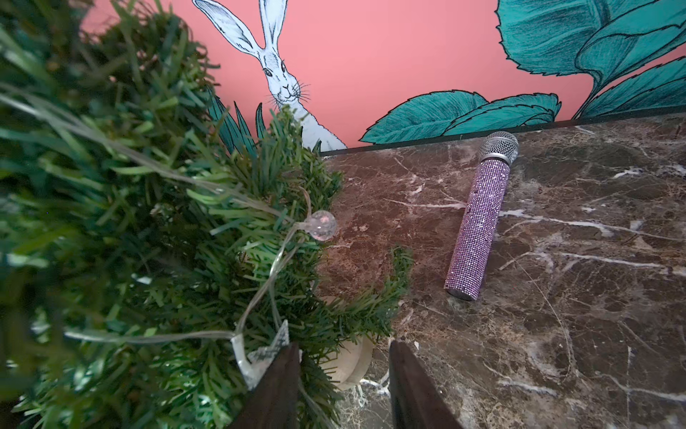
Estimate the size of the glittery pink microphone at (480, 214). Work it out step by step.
Actual size ≈ 22.9 cm
Opposite edges: (457, 297), (504, 131)
Size in the image = √((504 - 457)² + (297 - 131)²) = 173 px
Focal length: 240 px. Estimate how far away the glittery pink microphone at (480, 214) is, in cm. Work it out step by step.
Depth = focal length × actual size / size in the image = 240 × 22.9 / 173 = 31.8 cm
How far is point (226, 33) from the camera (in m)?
0.410
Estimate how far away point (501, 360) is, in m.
0.255
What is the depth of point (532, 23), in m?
0.318
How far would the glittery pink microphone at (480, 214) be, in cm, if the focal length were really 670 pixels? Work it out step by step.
Depth = focal length × actual size / size in the image = 670 × 22.9 / 173 = 88.7 cm
